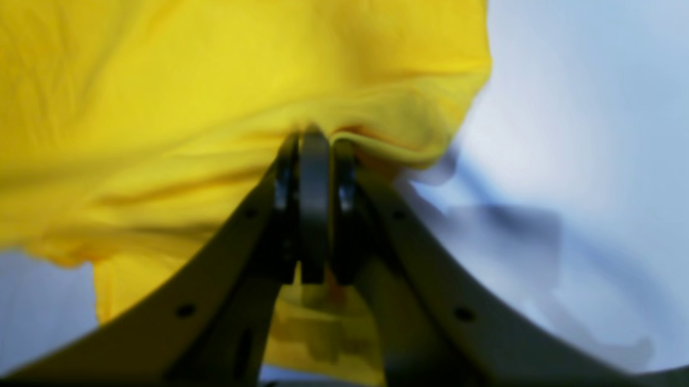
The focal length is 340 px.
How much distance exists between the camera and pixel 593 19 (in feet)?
0.436

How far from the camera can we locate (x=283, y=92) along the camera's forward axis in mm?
145

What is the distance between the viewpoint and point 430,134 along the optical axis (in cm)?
13.7

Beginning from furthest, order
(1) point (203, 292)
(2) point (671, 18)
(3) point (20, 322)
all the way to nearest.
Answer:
(3) point (20, 322) → (2) point (671, 18) → (1) point (203, 292)

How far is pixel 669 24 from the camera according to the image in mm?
129

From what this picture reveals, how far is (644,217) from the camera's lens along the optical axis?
0.144 meters

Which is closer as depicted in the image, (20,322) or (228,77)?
(228,77)

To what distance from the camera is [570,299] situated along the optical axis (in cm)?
15.7

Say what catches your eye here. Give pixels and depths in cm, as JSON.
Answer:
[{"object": "cloth", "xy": [141, 90], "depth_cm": 15.4}]

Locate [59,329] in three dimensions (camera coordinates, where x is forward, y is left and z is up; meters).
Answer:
(0.228, 0.201, -0.096)

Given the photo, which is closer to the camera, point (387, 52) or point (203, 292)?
point (203, 292)

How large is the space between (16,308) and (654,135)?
1.268ft

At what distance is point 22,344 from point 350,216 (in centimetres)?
30.4

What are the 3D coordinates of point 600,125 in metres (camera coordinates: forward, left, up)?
(0.140, -0.100, 0.027)

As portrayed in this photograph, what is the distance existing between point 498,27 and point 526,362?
5.14 inches

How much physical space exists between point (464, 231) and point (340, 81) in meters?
0.087

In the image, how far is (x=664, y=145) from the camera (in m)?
0.137

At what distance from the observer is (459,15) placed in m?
0.132
